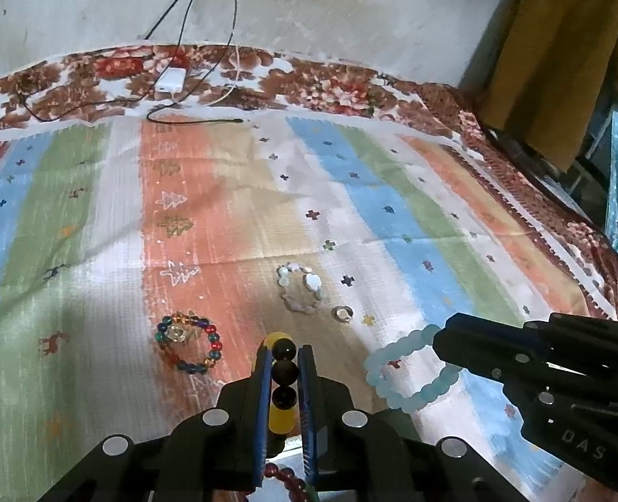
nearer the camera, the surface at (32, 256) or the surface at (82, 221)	The surface at (32, 256).
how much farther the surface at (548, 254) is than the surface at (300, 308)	12.2 in.
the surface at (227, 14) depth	29.4 in.
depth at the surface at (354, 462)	2.4 in.
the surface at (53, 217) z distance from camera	12.8 in.
